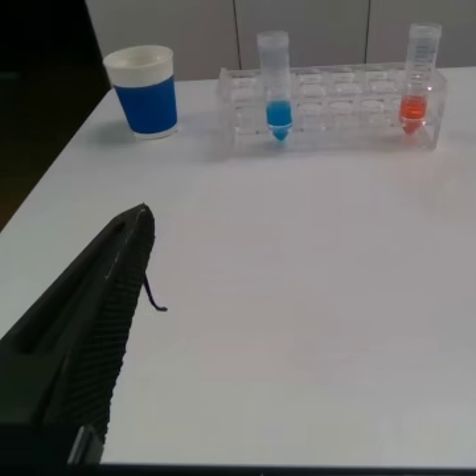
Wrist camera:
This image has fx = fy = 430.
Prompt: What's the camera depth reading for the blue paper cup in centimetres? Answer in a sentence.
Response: The depth is 50.2 cm.

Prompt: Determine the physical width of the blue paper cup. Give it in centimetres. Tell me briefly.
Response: Around 6.5 cm across.

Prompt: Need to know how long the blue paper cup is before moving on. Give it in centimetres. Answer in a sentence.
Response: I'd say 10.7 cm.

